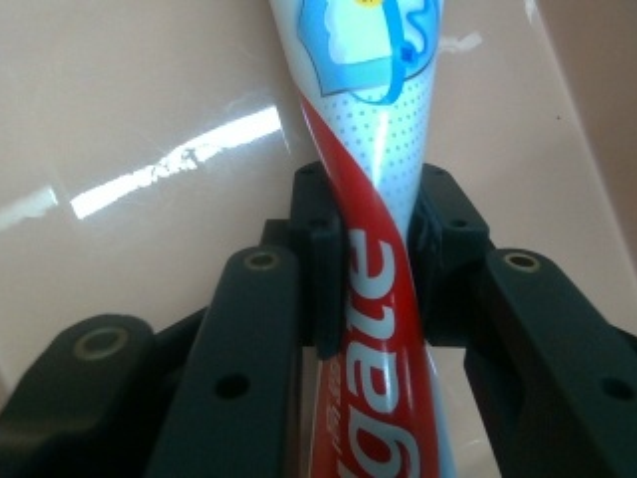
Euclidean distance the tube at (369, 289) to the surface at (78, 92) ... 8.8 cm
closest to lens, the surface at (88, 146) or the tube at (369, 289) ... the tube at (369, 289)
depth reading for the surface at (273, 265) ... 7.8 cm
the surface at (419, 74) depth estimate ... 8.4 cm
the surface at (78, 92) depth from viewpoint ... 11.1 cm
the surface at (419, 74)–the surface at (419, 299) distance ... 4.6 cm
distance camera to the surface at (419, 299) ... 9.2 cm
